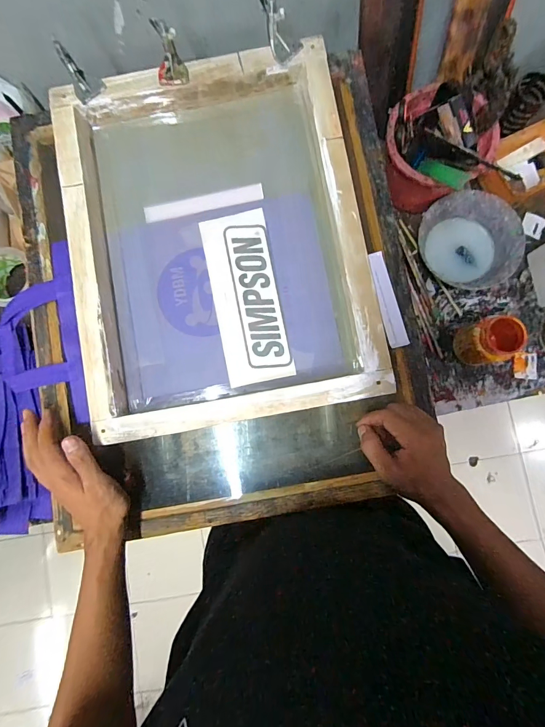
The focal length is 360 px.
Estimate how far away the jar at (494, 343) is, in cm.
55.2
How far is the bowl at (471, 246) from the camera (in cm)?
58.5
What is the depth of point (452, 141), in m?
0.468
